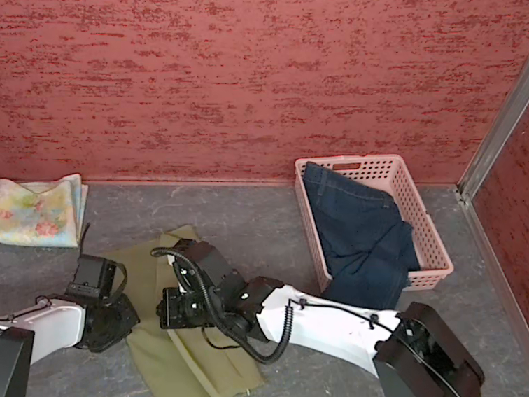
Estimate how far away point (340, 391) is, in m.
0.92
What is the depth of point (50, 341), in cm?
61.8
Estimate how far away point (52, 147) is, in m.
1.20
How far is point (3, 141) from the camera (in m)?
1.18
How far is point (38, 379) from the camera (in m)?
0.93
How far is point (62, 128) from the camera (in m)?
1.14
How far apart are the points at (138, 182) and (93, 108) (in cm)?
23.6
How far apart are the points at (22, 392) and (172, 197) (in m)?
0.75
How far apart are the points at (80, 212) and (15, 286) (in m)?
0.22
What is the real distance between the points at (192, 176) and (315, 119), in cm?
33.4
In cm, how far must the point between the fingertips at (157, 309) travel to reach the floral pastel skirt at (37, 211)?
42.5
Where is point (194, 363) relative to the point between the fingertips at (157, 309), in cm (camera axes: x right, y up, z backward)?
6.7, -8.3, 4.6
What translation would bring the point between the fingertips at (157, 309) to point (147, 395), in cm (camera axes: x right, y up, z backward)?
-1.8, -15.3, 0.3
